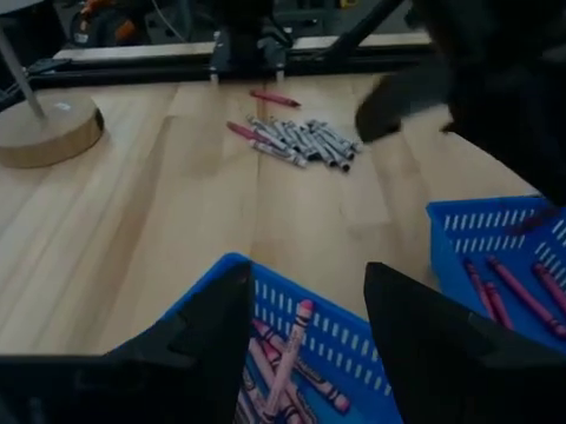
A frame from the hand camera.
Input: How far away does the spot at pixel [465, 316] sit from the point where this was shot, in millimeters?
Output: about 72 millimeters
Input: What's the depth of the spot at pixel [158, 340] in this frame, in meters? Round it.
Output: about 0.06 meters
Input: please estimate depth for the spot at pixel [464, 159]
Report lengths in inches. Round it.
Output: about 17 inches
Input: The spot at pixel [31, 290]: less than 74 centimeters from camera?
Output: yes
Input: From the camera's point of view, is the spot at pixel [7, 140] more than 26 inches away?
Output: no
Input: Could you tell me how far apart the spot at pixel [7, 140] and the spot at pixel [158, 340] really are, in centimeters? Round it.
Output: about 51 centimeters
